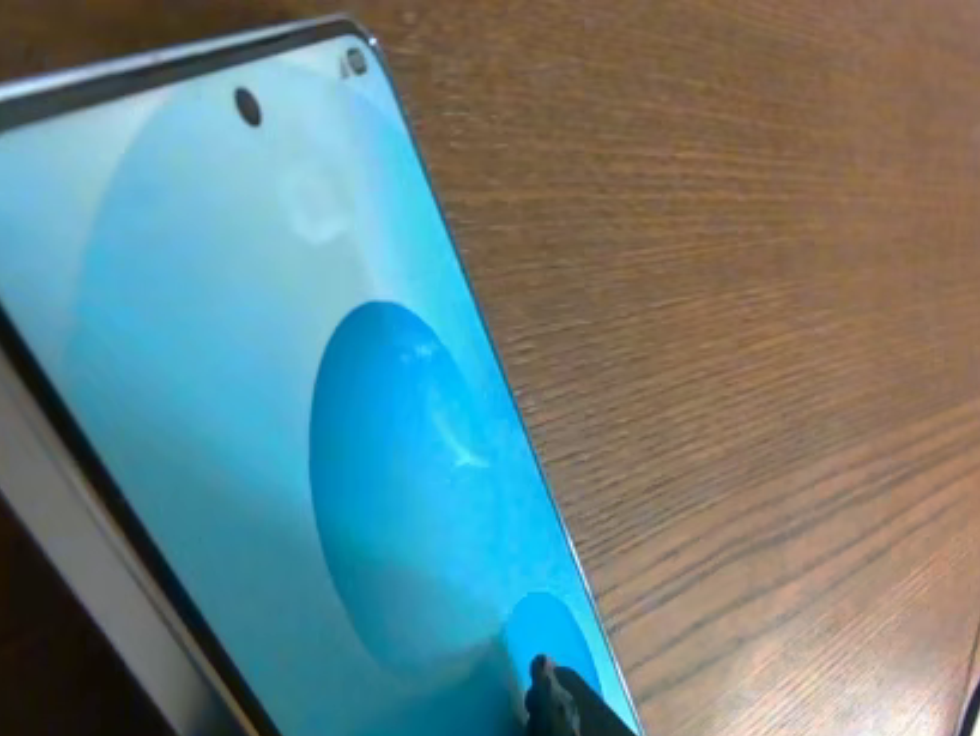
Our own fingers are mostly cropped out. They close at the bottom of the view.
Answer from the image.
the phone in-plane end effector correction: Left: 2.0 cm and up: 5.7 cm
depth at the phone: 6.0 cm
